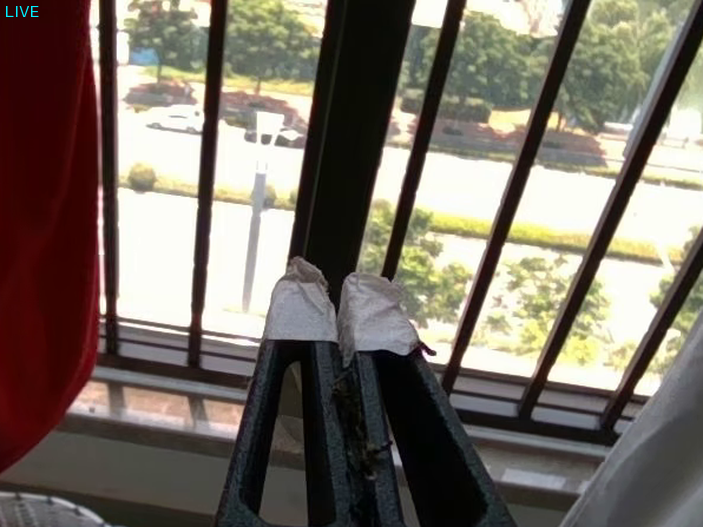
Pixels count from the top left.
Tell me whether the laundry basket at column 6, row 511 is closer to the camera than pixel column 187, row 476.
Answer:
yes
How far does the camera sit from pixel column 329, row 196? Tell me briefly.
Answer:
It's about 98.7 centimetres away.
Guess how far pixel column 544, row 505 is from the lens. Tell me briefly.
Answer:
117.3 centimetres from the camera.
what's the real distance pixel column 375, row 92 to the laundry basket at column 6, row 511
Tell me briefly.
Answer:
About 65.4 centimetres.
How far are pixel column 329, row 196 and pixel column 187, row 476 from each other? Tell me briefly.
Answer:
Best guess: 52.7 centimetres.
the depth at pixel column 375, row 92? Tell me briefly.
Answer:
Depth: 91.6 centimetres.
